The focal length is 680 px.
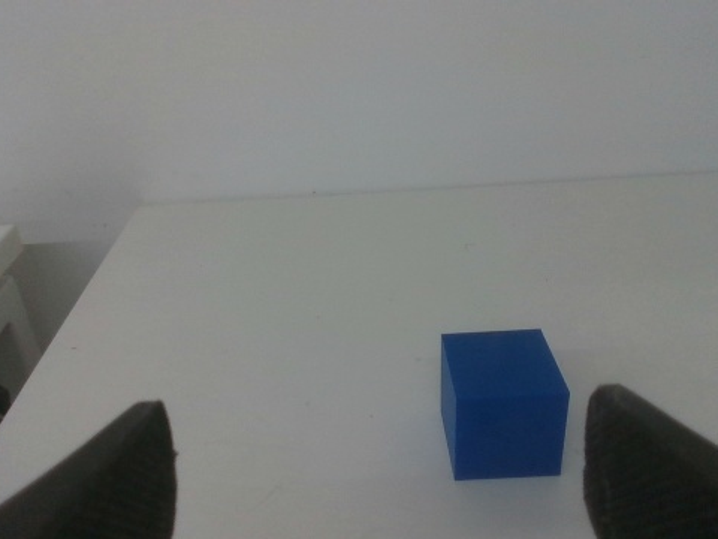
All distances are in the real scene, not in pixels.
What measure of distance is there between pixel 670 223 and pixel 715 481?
0.506 meters

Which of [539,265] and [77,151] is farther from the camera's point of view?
[77,151]

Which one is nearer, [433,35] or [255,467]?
[255,467]

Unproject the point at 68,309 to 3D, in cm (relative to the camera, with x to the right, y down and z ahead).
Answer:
(-29.1, 4.0, 68.2)

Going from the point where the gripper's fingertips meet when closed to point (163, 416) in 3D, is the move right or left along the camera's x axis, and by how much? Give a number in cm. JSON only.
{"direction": "left", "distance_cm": 3.7}

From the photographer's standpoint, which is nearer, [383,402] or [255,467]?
[255,467]

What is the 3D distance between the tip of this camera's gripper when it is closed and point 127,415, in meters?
0.044

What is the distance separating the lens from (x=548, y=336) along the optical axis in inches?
16.51

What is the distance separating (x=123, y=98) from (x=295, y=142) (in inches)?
5.92

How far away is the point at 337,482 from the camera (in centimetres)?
32.6

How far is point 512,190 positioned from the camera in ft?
2.022

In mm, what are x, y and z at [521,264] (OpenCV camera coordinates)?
(119, -4, 498)

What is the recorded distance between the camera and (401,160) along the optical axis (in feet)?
2.019

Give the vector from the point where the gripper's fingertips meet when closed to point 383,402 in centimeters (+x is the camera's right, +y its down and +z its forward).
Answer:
(0.9, 4.2, 25.5)

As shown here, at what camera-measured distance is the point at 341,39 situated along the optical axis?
564 mm

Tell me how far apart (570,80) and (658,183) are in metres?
0.125

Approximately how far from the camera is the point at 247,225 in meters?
0.587

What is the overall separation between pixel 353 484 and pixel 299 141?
35.8cm

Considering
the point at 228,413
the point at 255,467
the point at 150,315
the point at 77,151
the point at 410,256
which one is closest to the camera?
the point at 255,467

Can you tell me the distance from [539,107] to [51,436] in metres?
0.459

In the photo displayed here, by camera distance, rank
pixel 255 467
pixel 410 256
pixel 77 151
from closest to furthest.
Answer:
pixel 255 467 → pixel 410 256 → pixel 77 151

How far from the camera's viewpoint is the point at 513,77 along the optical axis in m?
0.582

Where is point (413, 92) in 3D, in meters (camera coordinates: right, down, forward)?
(0.047, -0.153, 0.586)

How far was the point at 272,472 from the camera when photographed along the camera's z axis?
0.334m

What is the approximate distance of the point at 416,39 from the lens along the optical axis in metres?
0.566

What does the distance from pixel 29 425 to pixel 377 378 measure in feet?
0.636

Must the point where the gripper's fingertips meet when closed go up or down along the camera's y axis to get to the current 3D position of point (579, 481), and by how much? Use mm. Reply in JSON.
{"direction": "down", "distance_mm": 68}
